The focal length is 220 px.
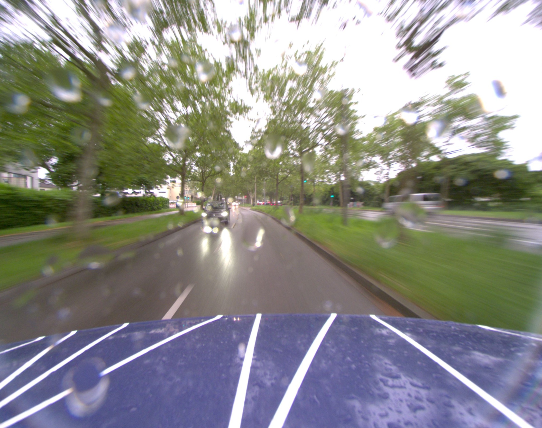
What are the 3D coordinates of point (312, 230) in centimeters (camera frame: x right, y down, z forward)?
(169, 69, 939)

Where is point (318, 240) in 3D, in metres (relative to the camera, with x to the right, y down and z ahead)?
(1.55, 0.85, 7.45)

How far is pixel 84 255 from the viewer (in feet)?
20.6

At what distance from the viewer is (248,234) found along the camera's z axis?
35.7 ft

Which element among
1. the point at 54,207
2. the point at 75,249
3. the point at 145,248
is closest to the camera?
the point at 75,249

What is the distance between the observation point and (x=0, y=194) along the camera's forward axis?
41.2 feet

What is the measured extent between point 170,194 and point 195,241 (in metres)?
74.8

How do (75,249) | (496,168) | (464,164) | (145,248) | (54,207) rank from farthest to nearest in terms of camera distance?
(464,164) → (496,168) → (54,207) → (145,248) → (75,249)

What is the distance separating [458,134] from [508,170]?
9.70 metres

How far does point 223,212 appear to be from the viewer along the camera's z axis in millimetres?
14532

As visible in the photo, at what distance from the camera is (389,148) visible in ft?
89.2

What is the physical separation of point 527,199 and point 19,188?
44883mm

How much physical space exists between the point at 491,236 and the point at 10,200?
23.1m

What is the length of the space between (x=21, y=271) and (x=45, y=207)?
15434mm

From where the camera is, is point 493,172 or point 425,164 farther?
point 425,164

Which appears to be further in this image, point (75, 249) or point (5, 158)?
point (5, 158)

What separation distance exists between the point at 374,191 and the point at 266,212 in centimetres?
2753

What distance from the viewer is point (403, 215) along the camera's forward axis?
6333 mm

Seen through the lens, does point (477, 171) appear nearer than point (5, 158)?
No

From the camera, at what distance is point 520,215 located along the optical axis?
46.5ft

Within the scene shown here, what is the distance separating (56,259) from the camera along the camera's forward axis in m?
5.88

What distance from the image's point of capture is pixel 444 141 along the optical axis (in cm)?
1972

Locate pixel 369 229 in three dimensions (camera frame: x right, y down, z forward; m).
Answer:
(4.15, 0.65, 9.76)
